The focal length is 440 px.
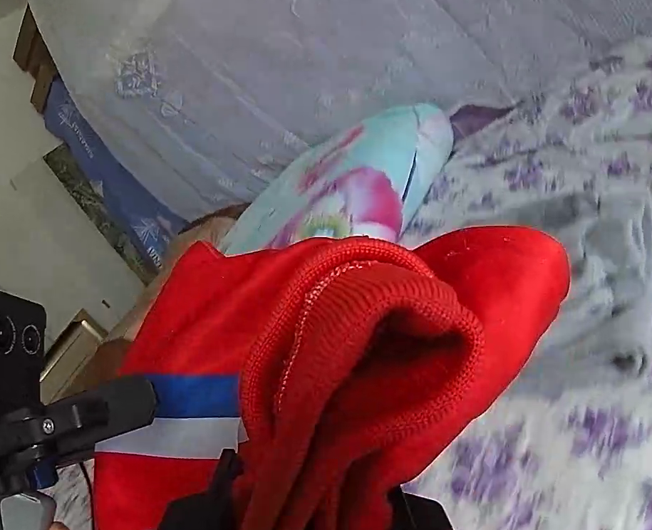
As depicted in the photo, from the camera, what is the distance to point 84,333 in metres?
1.63

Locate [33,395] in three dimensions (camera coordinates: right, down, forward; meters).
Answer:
(-0.167, 0.067, 0.202)

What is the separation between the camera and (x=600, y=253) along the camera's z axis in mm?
281

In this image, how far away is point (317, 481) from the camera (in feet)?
0.27

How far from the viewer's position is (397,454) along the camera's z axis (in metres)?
0.09

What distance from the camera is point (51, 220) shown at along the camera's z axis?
1625 mm

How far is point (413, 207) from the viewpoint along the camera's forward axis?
663 millimetres

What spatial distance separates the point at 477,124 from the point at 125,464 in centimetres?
76.1

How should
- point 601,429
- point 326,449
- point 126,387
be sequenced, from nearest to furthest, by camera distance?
1. point 326,449
2. point 126,387
3. point 601,429

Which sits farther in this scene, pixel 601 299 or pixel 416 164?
pixel 416 164

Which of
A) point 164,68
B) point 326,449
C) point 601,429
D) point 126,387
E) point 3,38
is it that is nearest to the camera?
point 326,449

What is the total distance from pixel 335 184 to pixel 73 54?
94.3cm

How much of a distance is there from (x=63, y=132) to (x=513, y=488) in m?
1.93

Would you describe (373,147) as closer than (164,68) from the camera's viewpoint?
Yes

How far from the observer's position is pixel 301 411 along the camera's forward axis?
8.4 cm

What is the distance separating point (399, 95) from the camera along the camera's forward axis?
0.78 meters

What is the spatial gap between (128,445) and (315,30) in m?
0.80

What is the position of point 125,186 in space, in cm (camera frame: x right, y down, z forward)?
(-73.9, -32.0, 151.8)

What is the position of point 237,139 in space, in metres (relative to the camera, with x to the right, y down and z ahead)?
(-0.209, -0.313, 1.031)

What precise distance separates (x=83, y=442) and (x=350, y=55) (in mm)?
792

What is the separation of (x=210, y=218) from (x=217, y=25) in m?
0.51

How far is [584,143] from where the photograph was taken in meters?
0.50

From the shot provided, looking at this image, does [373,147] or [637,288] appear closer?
[637,288]
